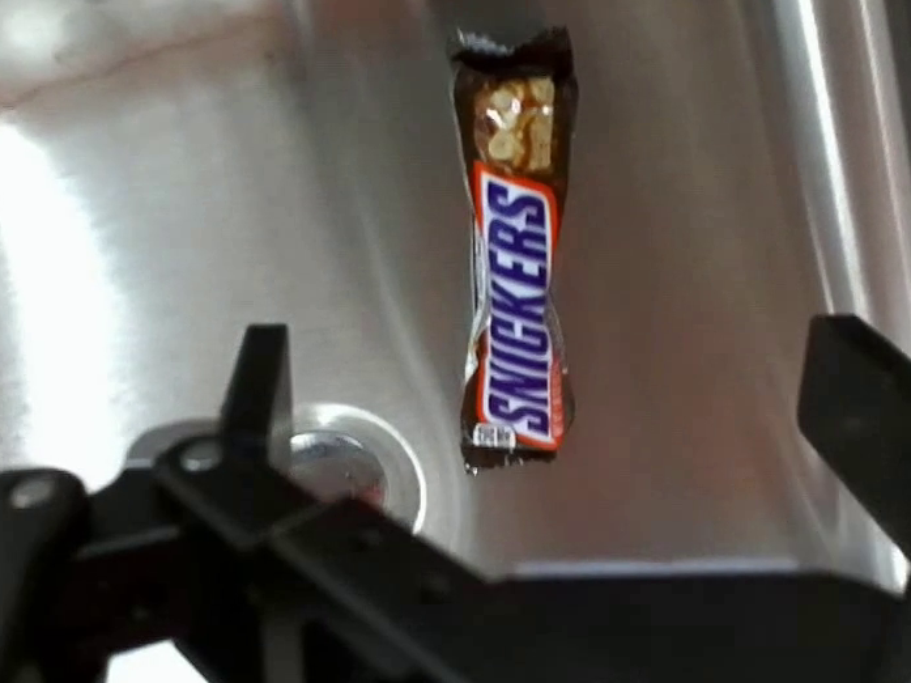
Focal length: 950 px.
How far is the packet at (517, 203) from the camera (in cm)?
27.7
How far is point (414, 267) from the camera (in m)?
0.292
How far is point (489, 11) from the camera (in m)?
0.266
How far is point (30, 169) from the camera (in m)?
0.286
